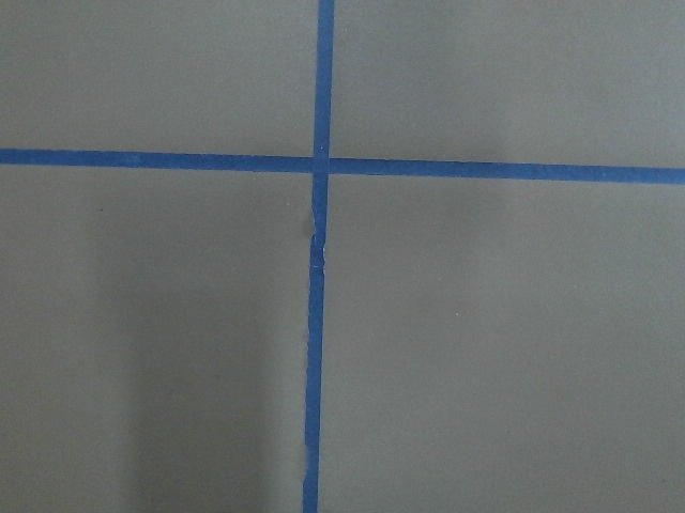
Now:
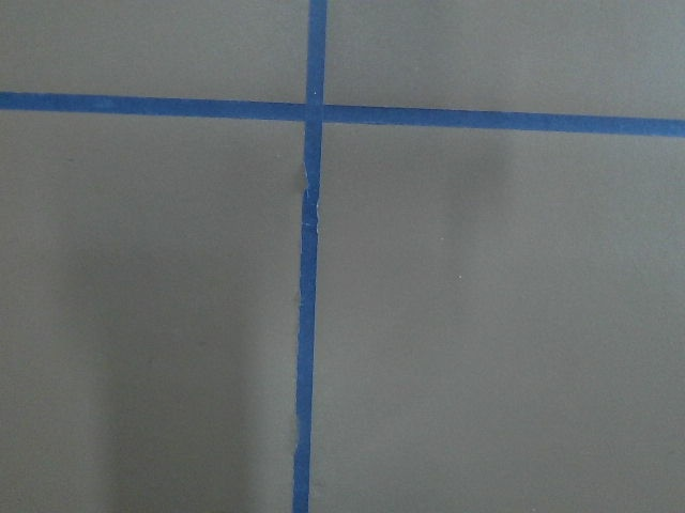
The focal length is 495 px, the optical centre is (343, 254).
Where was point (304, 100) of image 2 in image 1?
[312, 154]
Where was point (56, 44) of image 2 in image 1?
[89, 106]
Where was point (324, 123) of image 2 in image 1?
[330, 174]
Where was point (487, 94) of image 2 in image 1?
[479, 147]
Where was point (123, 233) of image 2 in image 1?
[147, 275]
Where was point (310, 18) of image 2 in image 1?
[317, 81]
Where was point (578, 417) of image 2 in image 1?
[571, 446]
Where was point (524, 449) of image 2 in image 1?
[521, 477]
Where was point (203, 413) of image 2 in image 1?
[219, 442]
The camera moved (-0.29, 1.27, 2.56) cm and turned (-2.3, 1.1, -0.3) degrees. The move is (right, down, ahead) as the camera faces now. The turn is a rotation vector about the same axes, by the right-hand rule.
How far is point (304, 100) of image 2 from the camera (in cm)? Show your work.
Same point in image 1: (312, 154)
Lens distortion: small
Without the rotation = (312, 154) rotated by (2.3, -1.1, 0.3) degrees = (303, 133)
Parallax in y = 133 − 100 = 33 px
Pixels from centre = 133 − 254 = -121 px
Depth = (focal length × move down − pixels from centre × move ahead) ÷ parallax = (495 × 1.27 − (-121) × 2.56) ÷ 33 = (628.65 − (-309.76)) ÷ 33 = 938.41 ÷ 33 = 28.4 cm
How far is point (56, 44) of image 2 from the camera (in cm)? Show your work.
Same point in image 1: (89, 106)
Lens distortion: small
Without the rotation = (89, 106) rotated by (2.3, -1.1, 0.3) degrees = (74, 81)
Parallax in y = 81 − 44 = 37 px
Pixels from centre = 81 − 254 = -173 px
Depth = (focal length × move down − pixels from centre × move ahead) ÷ parallax = (495 × 1.27 − (-173) × 2.56) ÷ 37 = (628.65 − (-442.88)) ÷ 37 = 1071.53 ÷ 37 = 29.0 cm
